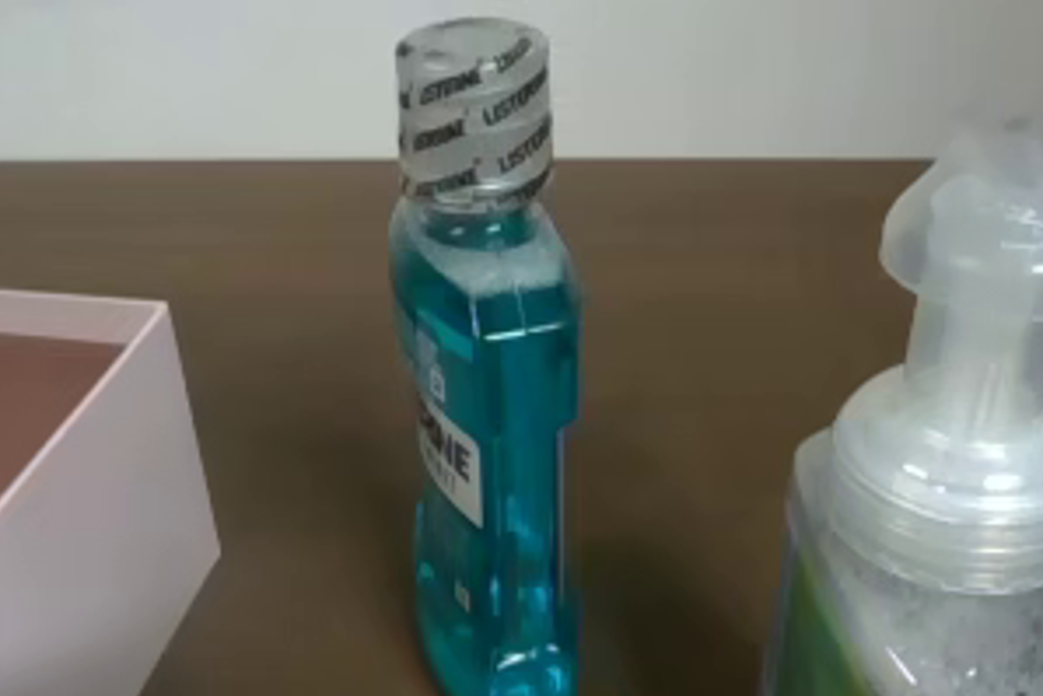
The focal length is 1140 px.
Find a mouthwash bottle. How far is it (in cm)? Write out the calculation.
Position in the image: (481, 257)
Edges: (417, 383), (575, 372)
Size in the image = sqrt((575 - 417)^2 + (383 - 372)^2) = 158 px
Actual size ≈ 3.5 cm
Distance from the camera = focal length * actual size / size in the image = 1140 * 3.5 / 158 = 25.3 cm
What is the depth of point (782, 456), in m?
0.39
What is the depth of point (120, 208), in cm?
60.4
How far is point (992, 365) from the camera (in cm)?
17.1
